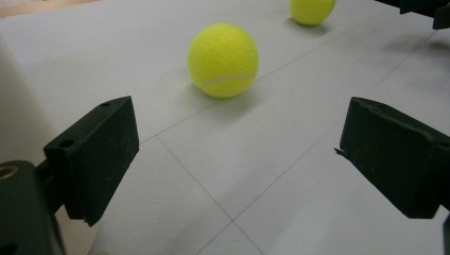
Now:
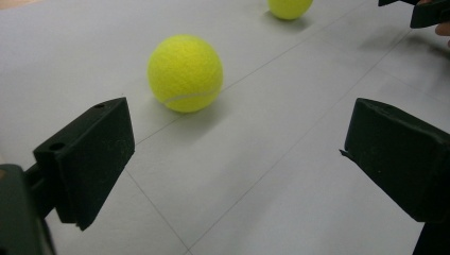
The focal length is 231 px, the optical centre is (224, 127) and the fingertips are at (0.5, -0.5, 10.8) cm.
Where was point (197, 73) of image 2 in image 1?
[239, 56]
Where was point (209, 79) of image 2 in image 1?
[248, 62]
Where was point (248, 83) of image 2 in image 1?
[278, 77]
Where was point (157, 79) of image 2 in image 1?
[200, 60]
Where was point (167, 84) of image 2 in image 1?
[209, 65]
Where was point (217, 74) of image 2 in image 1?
[255, 59]
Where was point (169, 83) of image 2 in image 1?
[211, 64]
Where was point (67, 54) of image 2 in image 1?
[107, 47]
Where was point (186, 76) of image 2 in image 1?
[228, 57]
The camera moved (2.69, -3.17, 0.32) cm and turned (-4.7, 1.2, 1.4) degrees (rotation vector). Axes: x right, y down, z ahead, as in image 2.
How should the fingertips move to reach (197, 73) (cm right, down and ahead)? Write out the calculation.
Same point in image 1: (239, 56)
Lens distortion: small
Corrected for the turn = (239, 56) rotated by (4.7, -1.2, -1.4) degrees = (232, 34)
Disparity in y = 34 - 73 = -39 px
Pixels from centre = 34 - 127 = -93 px
Depth = (focal length * move down - pixels from centre * move ahead) / disparity = (231 * (-3.17) - (-93) * 0.32) / (-39) = (-732.27 - (-29.76)) / (-39) = -702.51 / (-39) = 18.0 cm
Right of the camera = (x - centre x) * depth / focal length = (197 - 224) * 18.0 / 231 = -2.1 cm
Down from the camera = (y - centre y) * depth / focal length = (73 - 127) * 18.0 / 231 = -4.2 cm
Offset = (right, down, depth) - fingertips = (-2.1, -4.2, 18.0) - (0.5, -0.5, 10.8) = (-2.6, -3.7, 7.2) cm
Between the fingers? no
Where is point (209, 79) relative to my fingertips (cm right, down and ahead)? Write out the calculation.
Same point in image 1: (248, 62)
Lens distortion: small
Corrected for the turn = (248, 62) rotated by (4.7, -1.2, -1.4) degrees = (242, 41)
Disparity in y = 41 - 79 = -38 px
Pixels from centre = 41 - 127 = -86 px
Depth = (focal length * move down - pixels from centre * move ahead) / disparity = (231 * (-3.17) - (-86) * 0.32) / (-38) = (-732.27 - (-27.52)) / (-38) = -704.75 / (-38) = 18.5 cm
Right of the camera = (x - centre x) * depth / focal length = (209 - 224) * 18.5 / 231 = -1.2 cm
Down from the camera = (y - centre y) * depth / focal length = (79 - 127) * 18.5 / 231 = -3.8 cm
Offset = (right, down, depth) - fingertips = (-1.2, -3.8, 18.5) - (0.5, -0.5, 10.8) = (-1.7, -3.3, 7.7) cm
Between the fingers? no
